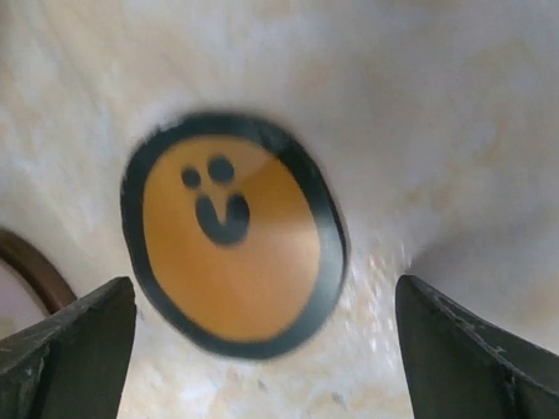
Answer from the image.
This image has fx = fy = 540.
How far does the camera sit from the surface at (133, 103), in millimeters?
171 mm
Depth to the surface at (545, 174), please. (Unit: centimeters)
12.3 cm
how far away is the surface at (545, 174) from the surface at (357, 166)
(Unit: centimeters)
4.6 cm
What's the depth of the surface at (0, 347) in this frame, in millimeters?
93 mm
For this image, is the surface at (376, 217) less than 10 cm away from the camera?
nope
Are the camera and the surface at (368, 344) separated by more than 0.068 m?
yep
